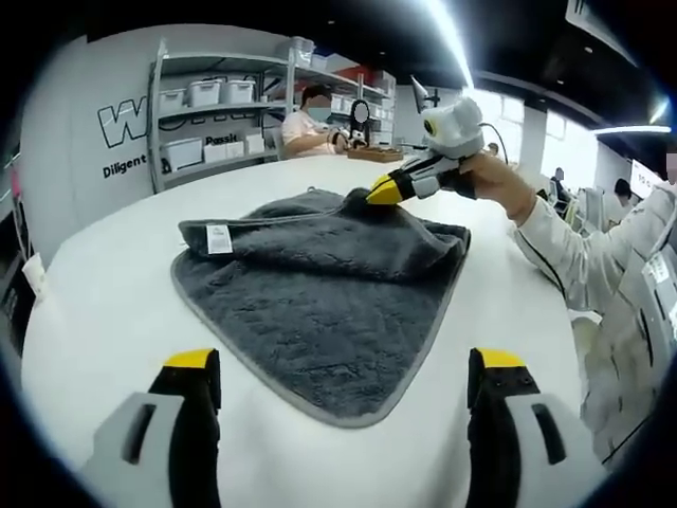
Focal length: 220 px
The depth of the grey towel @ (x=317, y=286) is 23.1 cm.
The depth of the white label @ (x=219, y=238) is 24.8 cm.
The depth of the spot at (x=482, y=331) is 18.2 cm.
